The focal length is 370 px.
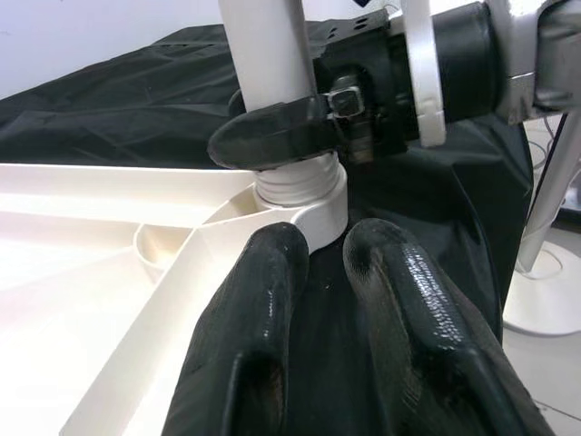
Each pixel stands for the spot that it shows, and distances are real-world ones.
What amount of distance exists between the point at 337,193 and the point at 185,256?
0.085m

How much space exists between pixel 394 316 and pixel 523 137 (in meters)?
0.235

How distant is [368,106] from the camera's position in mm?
156

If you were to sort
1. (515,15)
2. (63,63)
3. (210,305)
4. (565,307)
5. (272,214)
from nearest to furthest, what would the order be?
1. (210,305)
2. (515,15)
3. (272,214)
4. (63,63)
5. (565,307)

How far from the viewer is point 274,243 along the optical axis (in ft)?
0.258

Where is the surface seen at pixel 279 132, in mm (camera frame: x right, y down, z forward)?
(-6, -37, 158)

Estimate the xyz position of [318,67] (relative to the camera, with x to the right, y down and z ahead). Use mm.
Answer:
(11, -68, 165)

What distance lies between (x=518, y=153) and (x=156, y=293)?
22.8 cm

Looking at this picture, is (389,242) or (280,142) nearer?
(389,242)

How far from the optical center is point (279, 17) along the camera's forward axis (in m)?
0.156

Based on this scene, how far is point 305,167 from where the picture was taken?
0.183m

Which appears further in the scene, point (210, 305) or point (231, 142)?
point (231, 142)

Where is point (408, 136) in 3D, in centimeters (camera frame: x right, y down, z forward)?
(5.2, -3.6, 16.5)

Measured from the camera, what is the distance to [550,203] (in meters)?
0.813

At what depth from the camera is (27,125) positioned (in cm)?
39.2

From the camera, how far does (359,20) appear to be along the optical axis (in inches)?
6.60

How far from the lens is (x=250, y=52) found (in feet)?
0.539

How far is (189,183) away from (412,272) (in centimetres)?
18.7

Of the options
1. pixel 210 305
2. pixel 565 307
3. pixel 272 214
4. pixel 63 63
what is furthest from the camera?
pixel 565 307

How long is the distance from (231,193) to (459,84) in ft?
0.447

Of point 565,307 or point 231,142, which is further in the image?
point 565,307

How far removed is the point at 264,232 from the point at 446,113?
4.29 inches

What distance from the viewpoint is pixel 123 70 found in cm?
49.9
